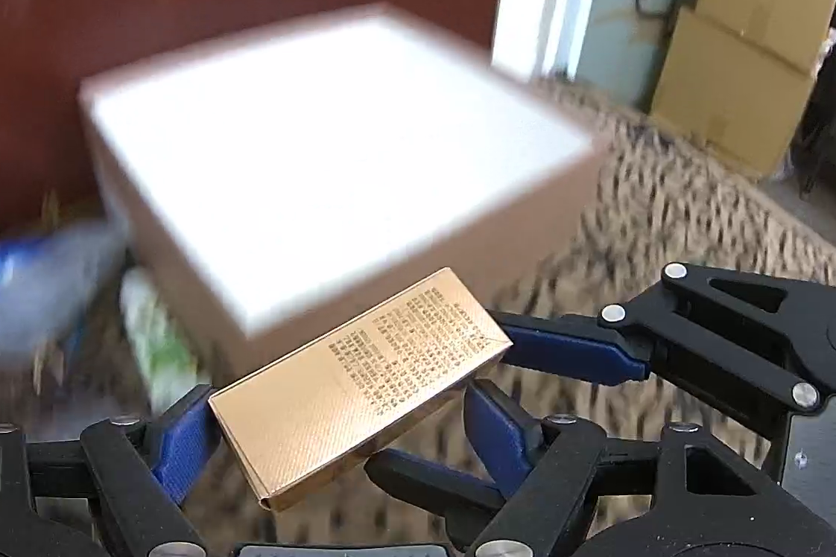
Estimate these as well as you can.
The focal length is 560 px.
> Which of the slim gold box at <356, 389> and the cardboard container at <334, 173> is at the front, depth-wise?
The slim gold box
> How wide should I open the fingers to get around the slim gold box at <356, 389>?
3 cm
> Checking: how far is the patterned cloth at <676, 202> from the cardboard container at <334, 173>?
42 cm
